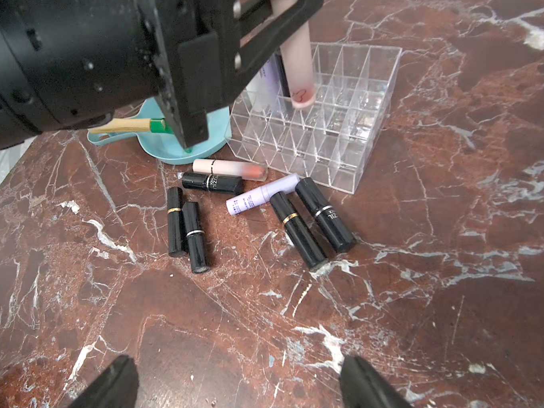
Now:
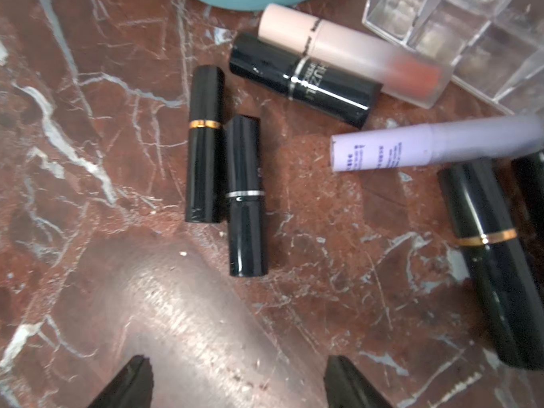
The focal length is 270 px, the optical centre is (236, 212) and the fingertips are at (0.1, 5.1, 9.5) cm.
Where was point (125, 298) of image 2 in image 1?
[143, 309]
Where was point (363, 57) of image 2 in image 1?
[232, 169]
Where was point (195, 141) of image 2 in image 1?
[170, 218]
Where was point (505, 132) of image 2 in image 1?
[287, 181]
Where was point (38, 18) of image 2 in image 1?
[95, 188]
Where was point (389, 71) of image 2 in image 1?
[243, 171]
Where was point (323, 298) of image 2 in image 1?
[238, 273]
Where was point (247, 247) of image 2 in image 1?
[197, 255]
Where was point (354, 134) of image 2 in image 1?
[234, 197]
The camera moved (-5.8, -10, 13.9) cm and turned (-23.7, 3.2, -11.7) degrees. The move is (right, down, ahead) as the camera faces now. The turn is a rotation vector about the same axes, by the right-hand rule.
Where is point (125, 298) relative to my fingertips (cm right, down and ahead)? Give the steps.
In image 1: (143, 309)
Lens distortion: small
With the camera's turn undone = (143, 309) rotated by (23.7, -3.2, 11.7) degrees = (124, 173)
Disparity in y = 173 - 298 = -125 px
Pixels from centre = 173 - 212 = -39 px
Depth = (focal length · move down - pixels from centre · move ahead) / disparity = (270 · (-10) - (-39) · 13.9) / (-125) = (-2700 - (-542.1)) / (-125) = -2157.9 / (-125) = 17.3 cm
Right of the camera ≈ -7.1 cm
Down from the camera ≈ 5.1 cm
From the fingertips = (right, down, depth) - fingertips = (-7.1, 5.1, 17.3) - (0.1, 5.1, 9.5) = (-7.2, 0.0, 7.8) cm
Between the fingers? no
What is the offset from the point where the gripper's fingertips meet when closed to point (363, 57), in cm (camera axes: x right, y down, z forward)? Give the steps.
In image 1: (232, 169)
Lens distortion: small
With the camera's turn undone = (232, 169) rotated by (23.7, -3.2, 11.7) degrees = (238, 37)
Disparity in x = 238 - 363 = -125 px
Pixels from centre = 238 - 236 = 2 px
Depth = (focal length · move right - pixels from centre · move ahead) / disparity = (270 · (-5.8) - 2 · 13.9) / (-125) = (-1566 - 27.8) / (-125) = -1593.8 / (-125) = 12.8 cm
Right of the camera ≈ 6.0 cm
Down from the camera ≈ -6.9 cm
From the fingertips = (right, down, depth) - fingertips = (6.0, -6.9, 12.8) - (0.1, 5.1, 9.5) = (5.9, -12.0, 3.3) cm
Between the fingers? no
